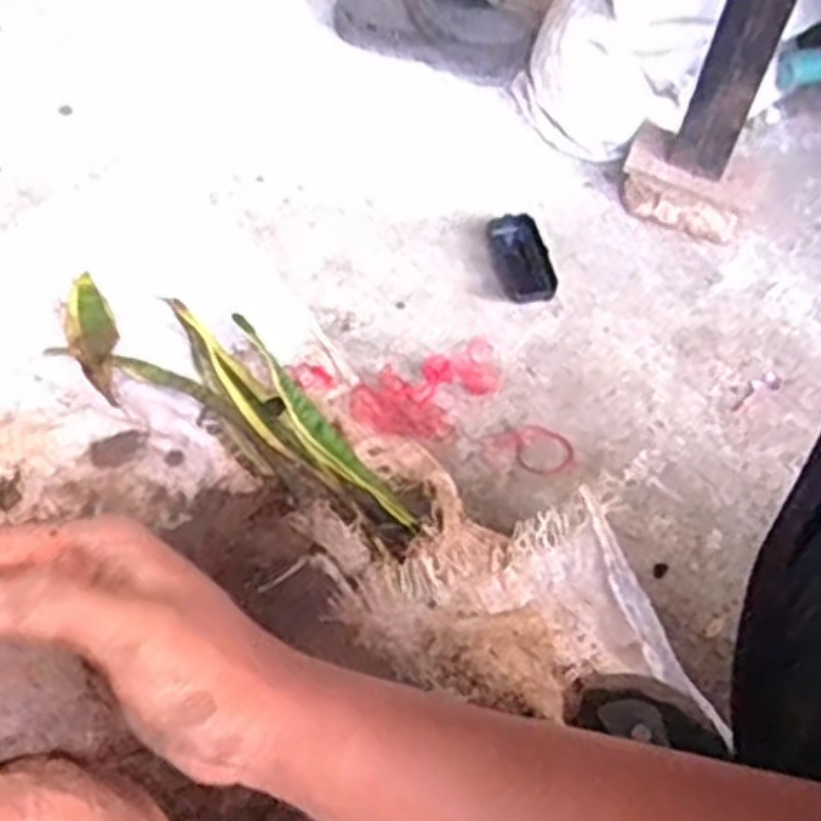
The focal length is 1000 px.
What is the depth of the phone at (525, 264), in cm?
102.2
